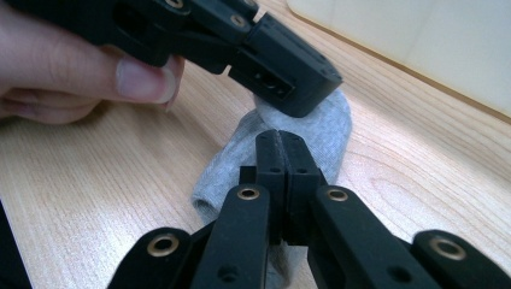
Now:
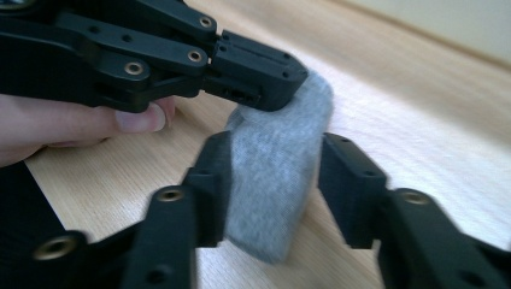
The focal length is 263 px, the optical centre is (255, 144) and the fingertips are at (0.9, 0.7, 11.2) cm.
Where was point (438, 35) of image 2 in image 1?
[441, 82]
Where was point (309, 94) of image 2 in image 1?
[333, 110]
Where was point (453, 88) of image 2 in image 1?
[457, 130]
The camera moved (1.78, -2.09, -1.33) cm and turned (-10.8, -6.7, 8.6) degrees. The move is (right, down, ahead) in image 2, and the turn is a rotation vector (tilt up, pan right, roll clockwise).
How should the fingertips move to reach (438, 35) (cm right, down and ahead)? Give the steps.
In image 1: (441, 82)
Lens distortion: small
Corrected for the turn = (441, 82) rotated by (10.8, 6.7, -8.6) degrees = (492, -19)
Shift in x = 492 - 438 = 54 px
Pixels from centre = 492 - 255 = 237 px
Depth = (focal length * move right - pixels from centre * move ahead) / shift = (263 * 1.78 - 237 * (-1.33)) / 54 = (468.14 - (-315.21)) / 54 = 783.35 / 54 = 14.5 cm
Right of the camera = (x - centre x) * depth / focal length = (438 - 255) * 14.5 / 263 = 10.1 cm
Down from the camera = (y - centre y) * depth / focal length = (35 - 144) * 14.5 / 263 = -6.0 cm
From the fingertips = (right, down, depth) - fingertips = (10.1, -6.0, 14.5) - (0.9, 0.7, 11.2) = (9.2, -6.7, 3.3) cm
Between the fingers? no
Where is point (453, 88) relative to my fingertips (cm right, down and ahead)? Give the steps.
In image 1: (457, 130)
Lens distortion: small
Corrected for the turn = (457, 130) rotated by (10.8, 6.7, -8.6) degrees = (512, 37)
Shift in x = 512 - 453 = 59 px
Pixels from centre = 512 - 255 = 257 px
Depth = (focal length * move right - pixels from centre * move ahead) / shift = (263 * 1.78 - 257 * (-1.33)) / 59 = (468.14 - (-341.81)) / 59 = 809.95 / 59 = 13.7 cm
Right of the camera: about 10.5 cm
Down from the camera: about -2.9 cm
From the fingertips = (right, down, depth) - fingertips = (10.5, -2.9, 13.7) - (0.9, 0.7, 11.2) = (9.6, -3.6, 2.5) cm
Between the fingers? no
